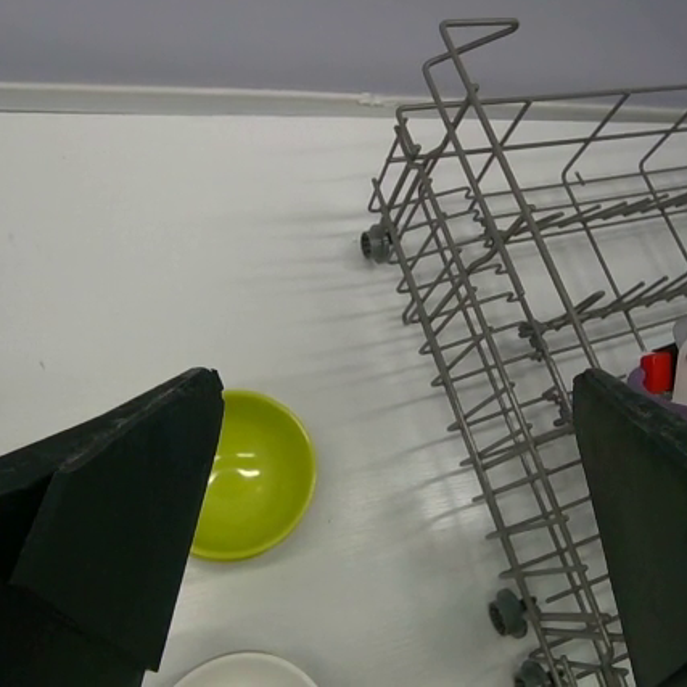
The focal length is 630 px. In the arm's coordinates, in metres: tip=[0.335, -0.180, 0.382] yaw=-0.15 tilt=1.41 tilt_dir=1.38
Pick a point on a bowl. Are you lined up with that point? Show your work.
Bowl: at (263, 473)
Going straight down, the gripper lands at: (268, 569)
Gap right in the image ≈ -0.013 m
Gap up in the image ≈ 0.062 m
Image right, in the arm's axes = (cos(yaw), sin(yaw)) = (cos(-0.15), sin(-0.15)) = (0.989, -0.149)
Image up, in the arm's axes = (-sin(yaw), cos(yaw)) = (0.149, 0.989)
Move = gap right × image right + gap up × image up = -0.013 × (0.989, -0.149) + 0.062 × (0.149, 0.989) = (-0.004, 0.063) m
Target = tip + move = (0.335, -0.180) + (-0.004, 0.063) = (0.331, -0.117) m
Distance to move = √((-0.004)² + 0.063²) = 0.063 m
Lined up (within 0.02 m)? 0.063 ≥ 0.02, so no
